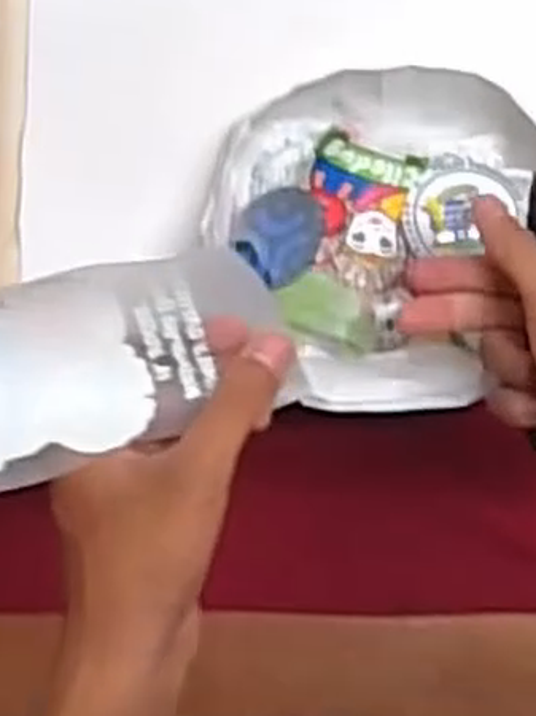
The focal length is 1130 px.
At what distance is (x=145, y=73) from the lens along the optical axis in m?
0.61

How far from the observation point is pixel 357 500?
75.3 centimetres

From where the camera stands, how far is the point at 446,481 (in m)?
0.75

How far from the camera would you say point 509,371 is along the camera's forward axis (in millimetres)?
507

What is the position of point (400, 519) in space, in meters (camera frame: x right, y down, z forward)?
(0.086, 0.103, 0.754)

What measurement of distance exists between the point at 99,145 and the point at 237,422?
23.6cm

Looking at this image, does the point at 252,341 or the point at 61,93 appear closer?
the point at 252,341

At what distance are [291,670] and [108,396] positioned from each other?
0.36 metres

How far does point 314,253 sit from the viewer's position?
22.12 inches

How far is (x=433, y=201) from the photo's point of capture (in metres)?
0.56

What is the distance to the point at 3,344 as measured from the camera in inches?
17.21

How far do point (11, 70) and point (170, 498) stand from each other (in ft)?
0.97

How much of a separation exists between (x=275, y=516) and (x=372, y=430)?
0.08 meters

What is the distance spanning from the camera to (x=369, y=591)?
75.6cm

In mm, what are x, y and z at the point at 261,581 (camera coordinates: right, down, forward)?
(-3, 140, 751)

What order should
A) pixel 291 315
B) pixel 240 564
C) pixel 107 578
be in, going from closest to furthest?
pixel 107 578 < pixel 291 315 < pixel 240 564

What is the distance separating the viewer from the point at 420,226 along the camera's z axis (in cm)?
55.5

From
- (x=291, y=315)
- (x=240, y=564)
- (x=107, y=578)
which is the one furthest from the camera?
(x=240, y=564)

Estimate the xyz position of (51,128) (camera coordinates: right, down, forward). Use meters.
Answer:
(-0.116, -0.123, 0.605)

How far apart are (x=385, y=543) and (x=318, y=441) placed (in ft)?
0.26

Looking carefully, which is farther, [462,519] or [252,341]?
[462,519]

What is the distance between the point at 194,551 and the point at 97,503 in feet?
0.13

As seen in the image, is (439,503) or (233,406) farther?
(439,503)
